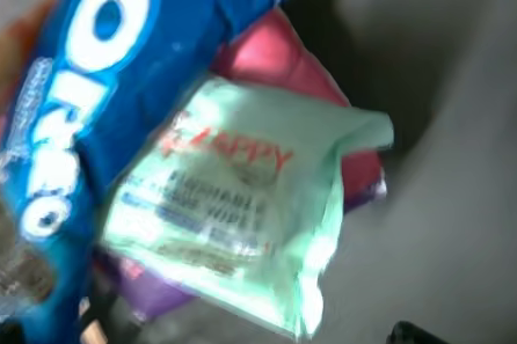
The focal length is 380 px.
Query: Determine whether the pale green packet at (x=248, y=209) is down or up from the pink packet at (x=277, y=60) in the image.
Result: Down.
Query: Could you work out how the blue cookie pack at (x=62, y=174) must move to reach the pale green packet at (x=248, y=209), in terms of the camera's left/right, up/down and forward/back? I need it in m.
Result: 0.054 m right, then 0.010 m down, then 0.003 m forward.
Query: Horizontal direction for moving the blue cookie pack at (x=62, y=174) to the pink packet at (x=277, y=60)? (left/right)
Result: Right.
